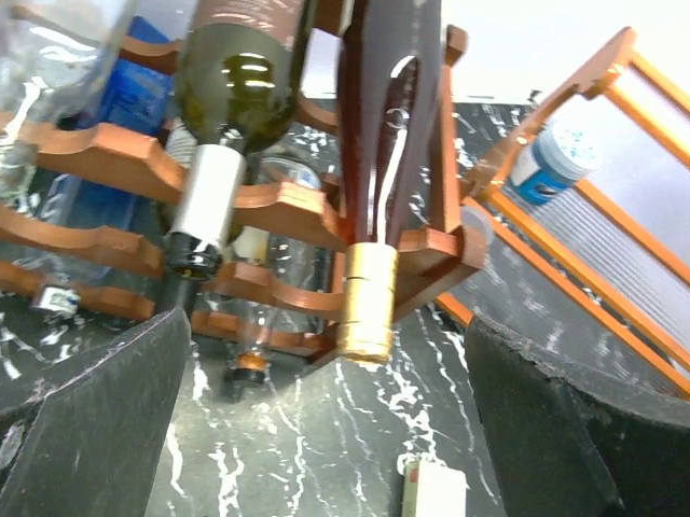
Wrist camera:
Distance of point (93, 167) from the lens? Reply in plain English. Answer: The camera is separated from point (93, 167) by 23.9 cm.
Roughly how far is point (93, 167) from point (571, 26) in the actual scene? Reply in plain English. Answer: The distance from point (93, 167) to point (571, 26) is 81.1 cm.
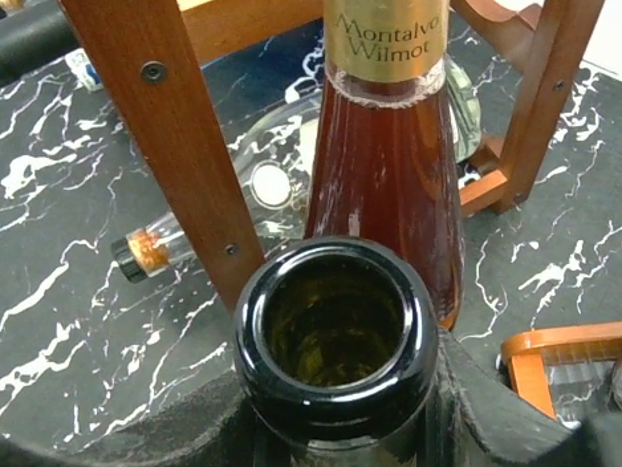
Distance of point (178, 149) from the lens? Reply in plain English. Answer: The camera is separated from point (178, 149) by 21.5 cm.
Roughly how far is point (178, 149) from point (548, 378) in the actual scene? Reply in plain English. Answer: The distance from point (178, 149) to point (548, 378) is 27.0 cm.
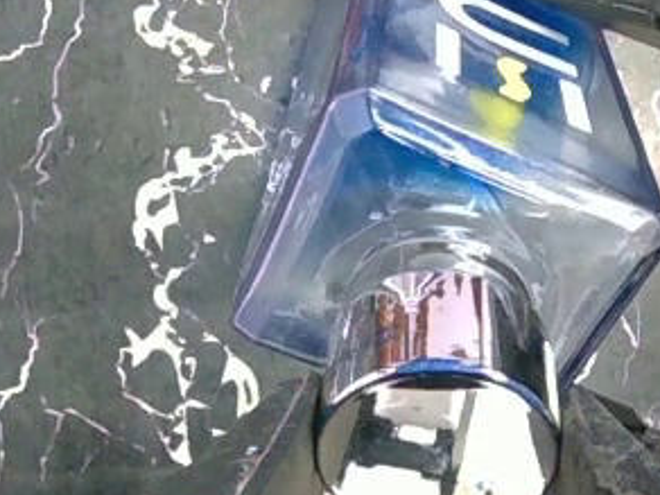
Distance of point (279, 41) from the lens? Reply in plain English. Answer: The camera is separated from point (279, 41) by 39.6 cm.
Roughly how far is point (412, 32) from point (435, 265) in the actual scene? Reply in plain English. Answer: The distance from point (412, 32) to point (435, 265) is 4.8 cm.
